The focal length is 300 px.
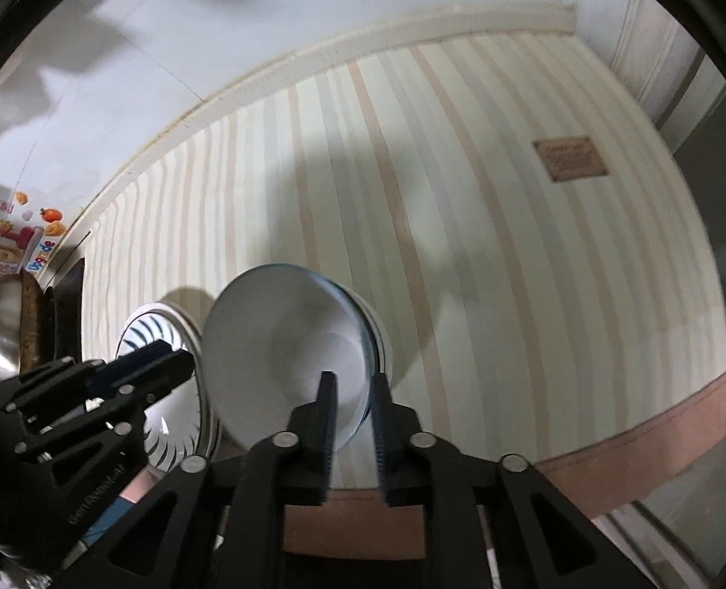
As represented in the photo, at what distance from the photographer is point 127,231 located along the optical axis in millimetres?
378

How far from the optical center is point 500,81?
23.5cm

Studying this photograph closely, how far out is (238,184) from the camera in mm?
307

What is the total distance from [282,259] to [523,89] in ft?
1.015

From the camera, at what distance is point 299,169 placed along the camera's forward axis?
28.5cm

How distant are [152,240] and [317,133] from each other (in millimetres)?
276

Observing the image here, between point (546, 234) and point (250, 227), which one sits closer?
point (546, 234)

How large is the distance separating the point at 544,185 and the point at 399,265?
147 millimetres

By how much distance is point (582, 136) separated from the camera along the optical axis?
20.3cm

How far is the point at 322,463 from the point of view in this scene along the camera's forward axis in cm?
6.9

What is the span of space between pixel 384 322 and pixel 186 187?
32.3 centimetres

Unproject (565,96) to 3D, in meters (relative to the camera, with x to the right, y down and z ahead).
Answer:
(0.216, -0.211, 0.211)

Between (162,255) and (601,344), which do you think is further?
(162,255)

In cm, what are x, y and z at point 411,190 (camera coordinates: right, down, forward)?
(4.2, -9.0, 24.6)

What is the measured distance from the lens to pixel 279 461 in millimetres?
65

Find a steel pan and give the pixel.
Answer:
[1,334]

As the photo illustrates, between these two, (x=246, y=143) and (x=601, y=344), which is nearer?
(x=601, y=344)

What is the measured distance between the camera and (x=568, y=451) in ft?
0.568
